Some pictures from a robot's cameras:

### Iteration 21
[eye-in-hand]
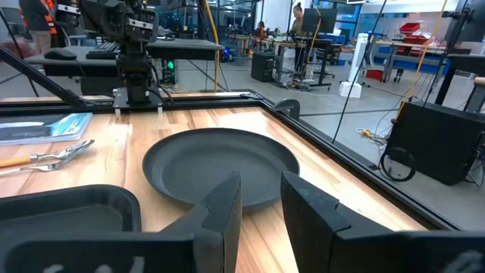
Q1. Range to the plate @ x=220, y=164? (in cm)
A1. 44.4

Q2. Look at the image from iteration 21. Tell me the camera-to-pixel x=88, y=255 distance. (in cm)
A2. 3.5

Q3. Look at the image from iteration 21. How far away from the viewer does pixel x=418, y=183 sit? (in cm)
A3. 204.9


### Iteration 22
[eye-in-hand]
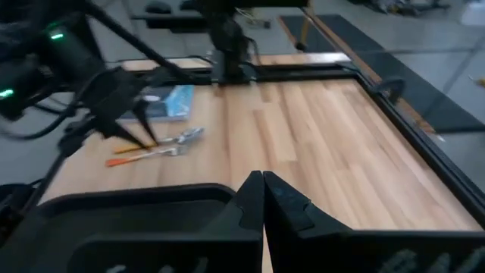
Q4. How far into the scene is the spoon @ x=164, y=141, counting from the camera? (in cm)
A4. 53.3


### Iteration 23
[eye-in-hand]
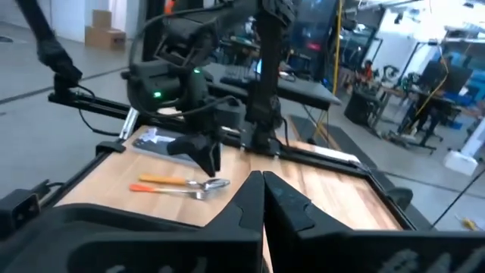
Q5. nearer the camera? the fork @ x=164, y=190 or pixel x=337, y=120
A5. fork @ x=164, y=190

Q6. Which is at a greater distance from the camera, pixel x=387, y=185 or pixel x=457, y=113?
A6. pixel x=457, y=113

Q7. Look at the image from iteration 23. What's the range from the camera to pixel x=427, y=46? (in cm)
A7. 454.4

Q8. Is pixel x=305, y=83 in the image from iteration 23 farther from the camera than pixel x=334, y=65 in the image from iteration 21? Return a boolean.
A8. False

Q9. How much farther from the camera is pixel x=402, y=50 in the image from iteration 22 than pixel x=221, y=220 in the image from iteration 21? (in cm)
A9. 299.4

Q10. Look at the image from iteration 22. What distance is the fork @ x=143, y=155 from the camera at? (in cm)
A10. 50.1

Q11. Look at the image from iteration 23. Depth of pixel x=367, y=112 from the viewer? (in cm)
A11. 495.5

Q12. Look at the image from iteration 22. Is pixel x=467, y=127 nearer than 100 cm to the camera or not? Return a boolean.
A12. False

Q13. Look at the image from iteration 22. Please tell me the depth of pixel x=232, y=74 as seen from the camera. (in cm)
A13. 70.2

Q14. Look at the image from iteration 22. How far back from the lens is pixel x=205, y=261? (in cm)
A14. 3.6

